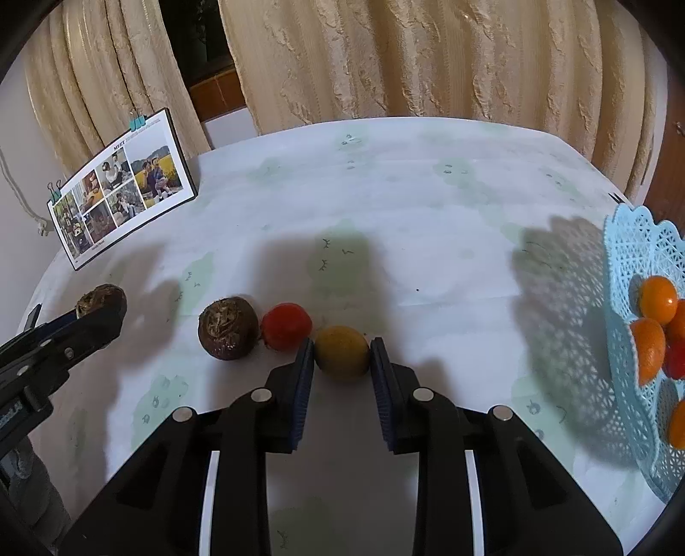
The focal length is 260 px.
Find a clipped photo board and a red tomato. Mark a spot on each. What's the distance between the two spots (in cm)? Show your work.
Clipped photo board: pixel (139, 176), depth: about 26.6 cm
Red tomato: pixel (286, 325), depth: about 12.8 cm
Gap in the image plane: about 30.2 cm
Depth gap = 26.6 - 12.8 = 13.8 cm
Straight-line distance = sqrt(gap in the image plane^2 + depth gap^2) = sqrt(30.2^2 + 13.8^2) = 33.2 cm
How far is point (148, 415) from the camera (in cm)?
12.1
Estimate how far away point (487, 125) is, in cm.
29.1
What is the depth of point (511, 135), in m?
0.277
